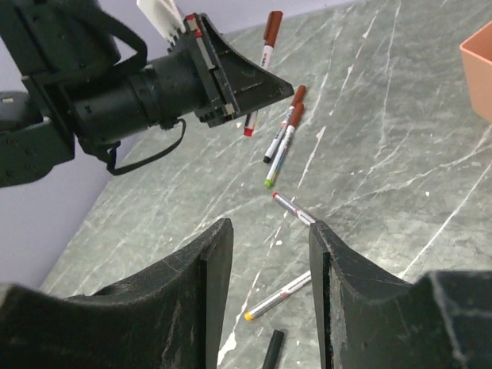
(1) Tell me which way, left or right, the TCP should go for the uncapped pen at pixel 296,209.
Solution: Right
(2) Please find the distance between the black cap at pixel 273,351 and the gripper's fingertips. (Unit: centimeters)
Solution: 24 centimeters
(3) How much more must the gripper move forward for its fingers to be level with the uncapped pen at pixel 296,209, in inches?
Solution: 7 inches
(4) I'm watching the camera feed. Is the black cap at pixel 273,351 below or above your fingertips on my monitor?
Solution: Below
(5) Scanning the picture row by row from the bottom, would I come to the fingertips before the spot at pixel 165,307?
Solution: No
